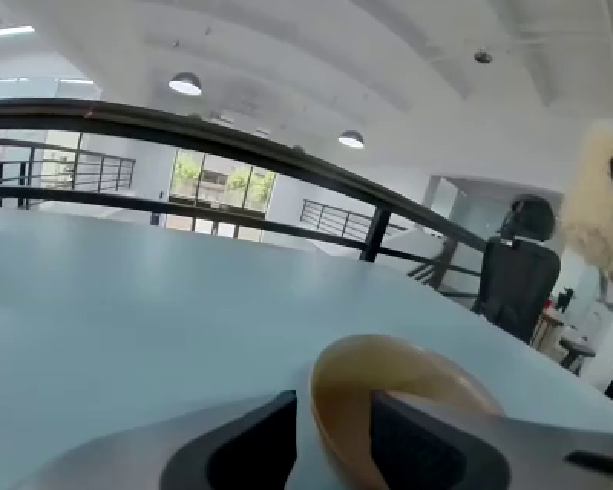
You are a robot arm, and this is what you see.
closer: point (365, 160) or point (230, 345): Point (230, 345)
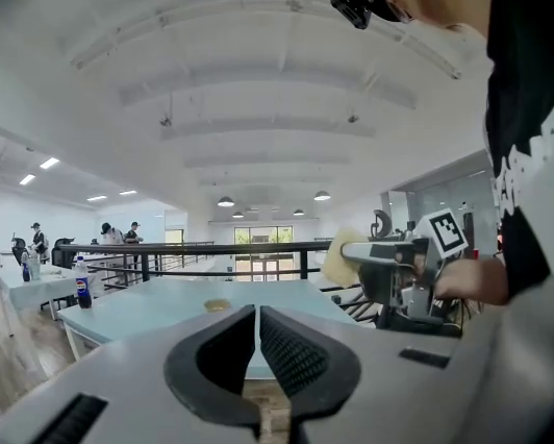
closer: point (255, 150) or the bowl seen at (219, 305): The bowl seen at (219, 305)
